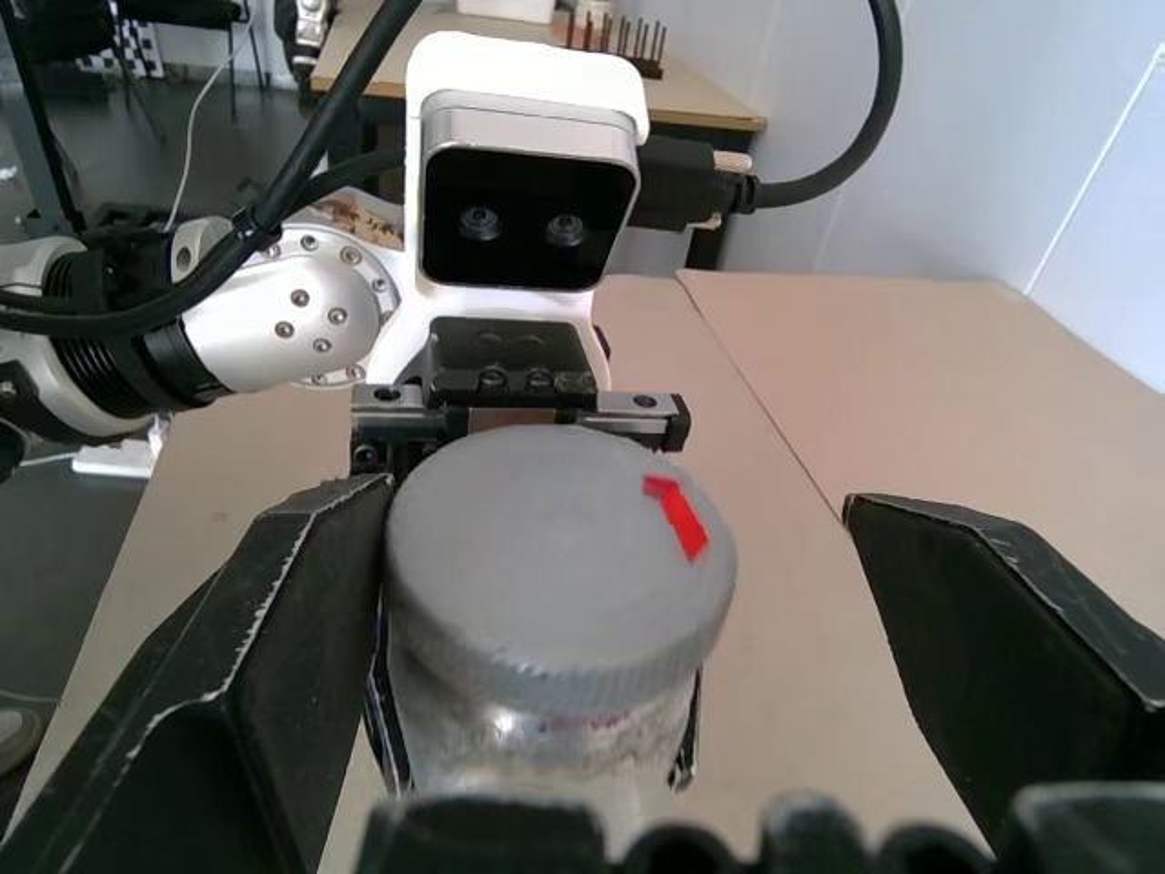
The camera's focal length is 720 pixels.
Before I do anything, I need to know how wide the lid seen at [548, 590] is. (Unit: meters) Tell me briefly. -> About 0.043 m.
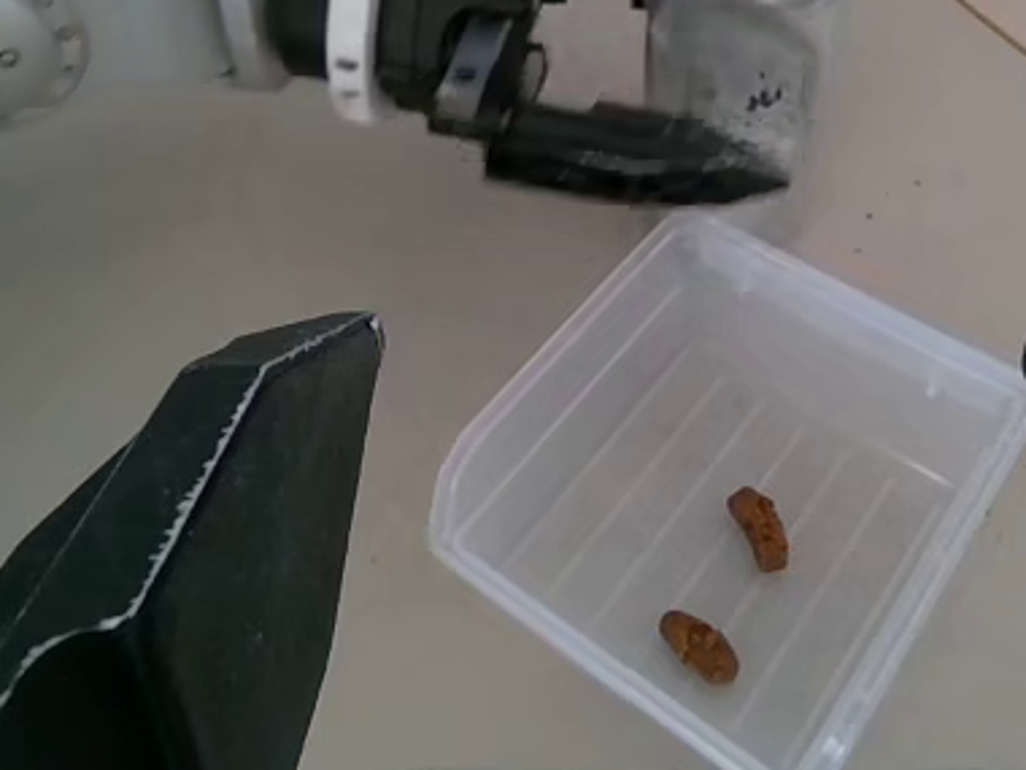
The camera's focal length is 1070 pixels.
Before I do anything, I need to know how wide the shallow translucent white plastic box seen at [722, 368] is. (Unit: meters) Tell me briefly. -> About 0.099 m.
